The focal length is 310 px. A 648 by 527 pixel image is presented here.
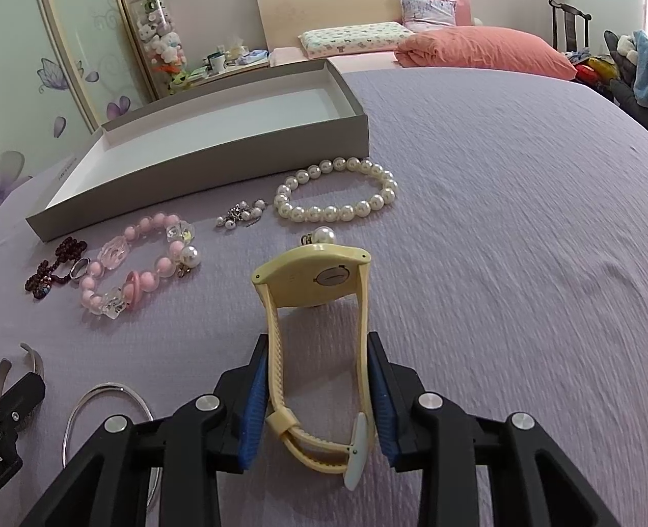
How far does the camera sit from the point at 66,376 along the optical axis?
0.429 feet

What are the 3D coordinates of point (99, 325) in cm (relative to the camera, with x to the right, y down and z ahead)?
(-13.6, 3.8, 15.3)

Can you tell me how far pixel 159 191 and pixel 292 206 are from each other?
107 mm

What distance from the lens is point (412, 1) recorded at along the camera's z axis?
1.453 meters

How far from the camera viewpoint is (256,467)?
0.101 m

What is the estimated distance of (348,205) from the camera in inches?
7.01

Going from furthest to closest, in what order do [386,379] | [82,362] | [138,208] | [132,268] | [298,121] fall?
[298,121] > [138,208] > [132,268] > [82,362] > [386,379]

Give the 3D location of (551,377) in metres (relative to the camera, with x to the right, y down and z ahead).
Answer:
(0.100, 0.050, 0.104)

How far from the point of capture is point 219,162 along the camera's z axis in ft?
0.661

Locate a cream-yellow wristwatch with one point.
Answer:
(315, 300)

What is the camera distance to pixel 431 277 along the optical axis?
0.147 m

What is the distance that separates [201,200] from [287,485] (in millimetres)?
190

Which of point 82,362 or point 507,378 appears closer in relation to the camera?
point 507,378

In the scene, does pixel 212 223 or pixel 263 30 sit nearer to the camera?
pixel 212 223

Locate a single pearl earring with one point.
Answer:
[324, 235]

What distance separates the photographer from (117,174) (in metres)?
0.275

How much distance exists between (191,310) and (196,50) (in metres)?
2.251

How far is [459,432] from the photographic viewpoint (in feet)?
0.199

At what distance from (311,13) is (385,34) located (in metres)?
0.556
